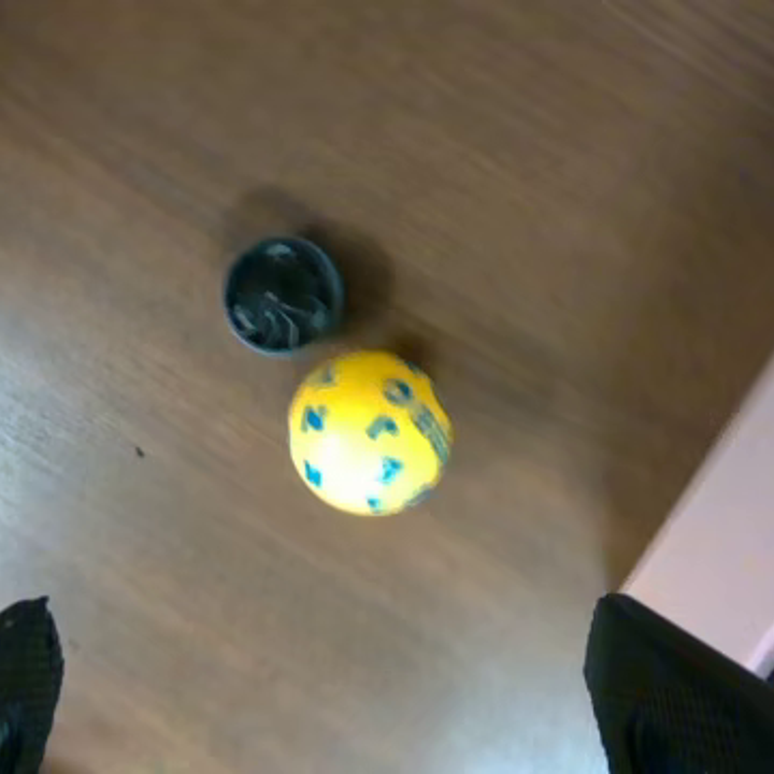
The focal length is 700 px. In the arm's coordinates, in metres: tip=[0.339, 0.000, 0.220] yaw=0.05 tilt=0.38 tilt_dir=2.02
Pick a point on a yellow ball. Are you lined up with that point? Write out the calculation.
Yellow ball: at (366, 418)
Spot straight below the gripper: (395, 429)
Offset right in the image: about -0.011 m
Offset up in the image: about 0.004 m
Image right, in the arm's axes = (cos(yaw), sin(yaw)) = (cos(0.05), sin(0.05)) = (0.999, 0.050)
Image up, in the arm's axes = (-sin(yaw), cos(yaw)) = (-0.050, 0.999)
Move = offset right * image right + offset up * image up = -0.011 * (0.999, 0.050) + 0.004 * (-0.050, 0.999) = (-0.011, 0.003) m
New position = tip + move = (0.339, 0.000) + (-0.011, 0.003) = (0.328, 0.003) m
Distance to move = sqrt((-0.011)^2 + 0.003^2) = 0.011 m
Lined up (within 0.02 m)? 0.011 < 0.02, so yes
